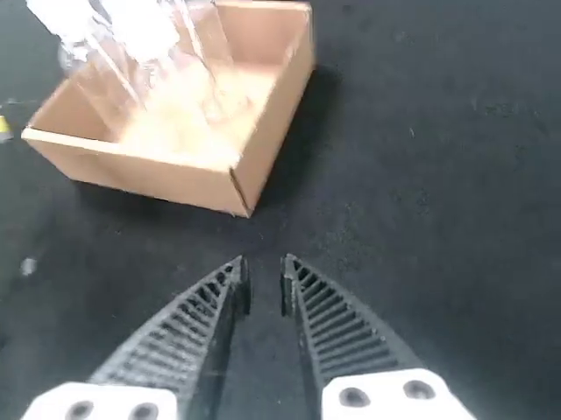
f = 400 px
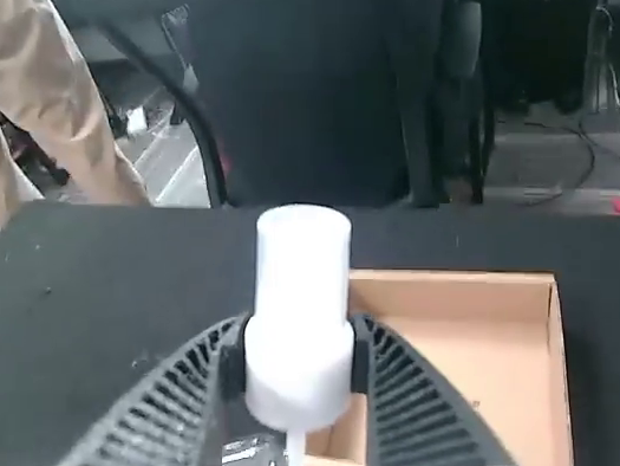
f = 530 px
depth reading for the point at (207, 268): 52 centimeters
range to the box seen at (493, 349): 39 centimeters
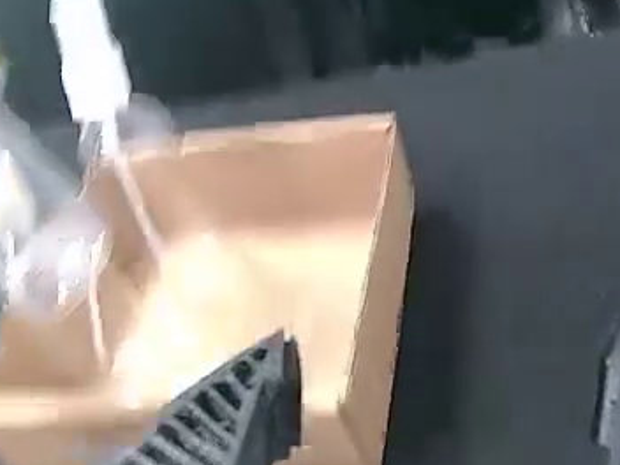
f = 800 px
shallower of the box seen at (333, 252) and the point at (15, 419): The point at (15, 419)
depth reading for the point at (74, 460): 30 centimeters
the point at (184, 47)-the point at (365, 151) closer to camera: The point at (365, 151)
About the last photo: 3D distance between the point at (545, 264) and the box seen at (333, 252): 9 centimeters
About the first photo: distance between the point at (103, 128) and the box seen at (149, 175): 10 centimeters
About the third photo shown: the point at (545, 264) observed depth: 33 centimeters
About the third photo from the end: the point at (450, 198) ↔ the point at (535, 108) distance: 9 centimeters
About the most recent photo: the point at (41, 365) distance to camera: 33 centimeters
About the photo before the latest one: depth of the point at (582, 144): 136 centimeters
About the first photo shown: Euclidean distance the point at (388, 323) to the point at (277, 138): 13 centimeters
